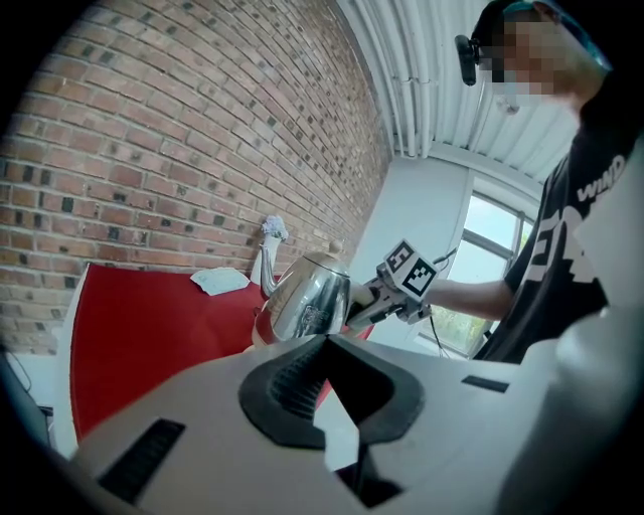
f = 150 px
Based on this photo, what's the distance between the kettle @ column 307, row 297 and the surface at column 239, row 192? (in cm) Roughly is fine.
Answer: 57
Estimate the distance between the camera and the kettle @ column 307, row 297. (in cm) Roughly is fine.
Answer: 22
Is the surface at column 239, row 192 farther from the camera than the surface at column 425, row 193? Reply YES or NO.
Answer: NO
